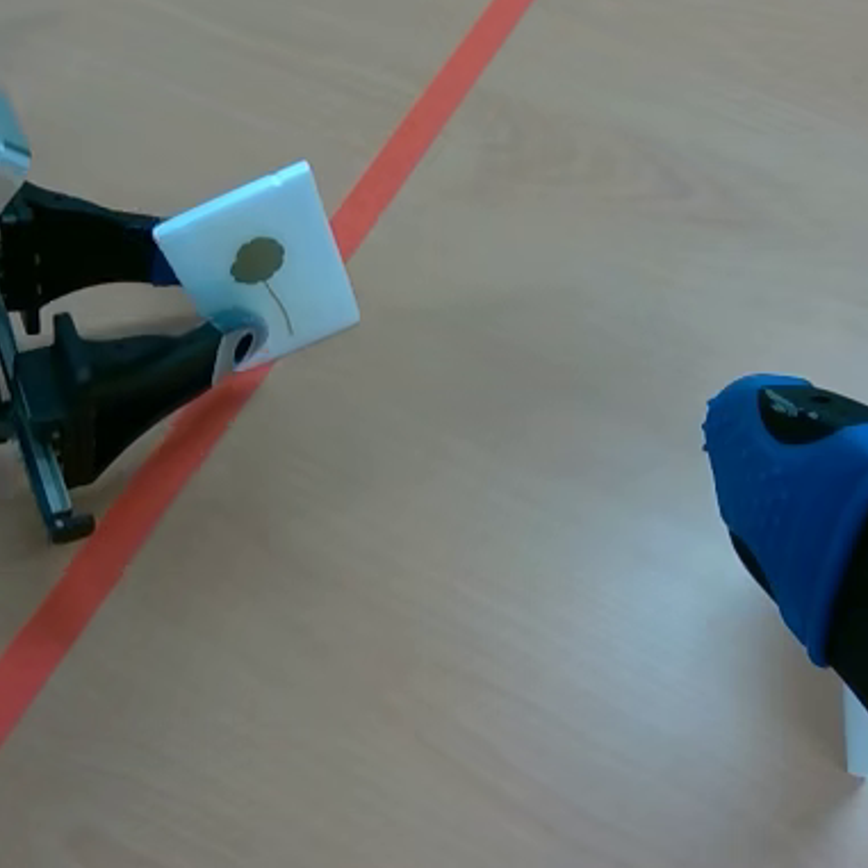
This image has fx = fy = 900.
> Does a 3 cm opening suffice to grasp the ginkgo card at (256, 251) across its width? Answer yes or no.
No
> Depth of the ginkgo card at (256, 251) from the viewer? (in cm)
About 31.8 cm
